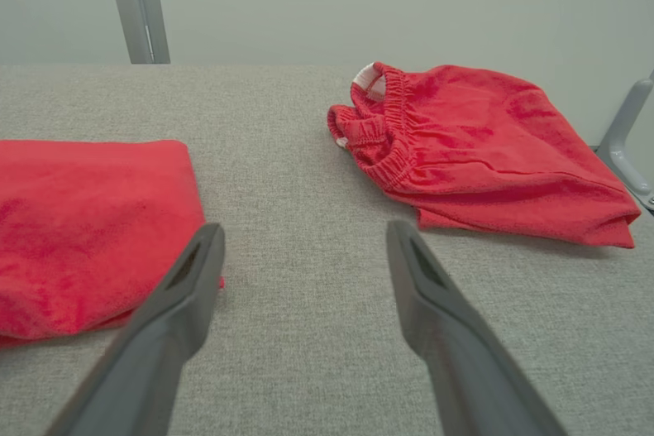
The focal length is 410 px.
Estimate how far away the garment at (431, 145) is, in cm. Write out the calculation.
Actual size ≈ 18.8 cm
Edge pixels: (333, 136), (601, 163)
Size in the image = √((601 - 333)² + (163 - 136)²) = 269 px
Depth = focal length · actual size / size in the image = 410 · 18.8 / 269 = 28.7 cm
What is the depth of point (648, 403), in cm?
18.9
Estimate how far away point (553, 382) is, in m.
0.194
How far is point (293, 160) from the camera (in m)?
0.301
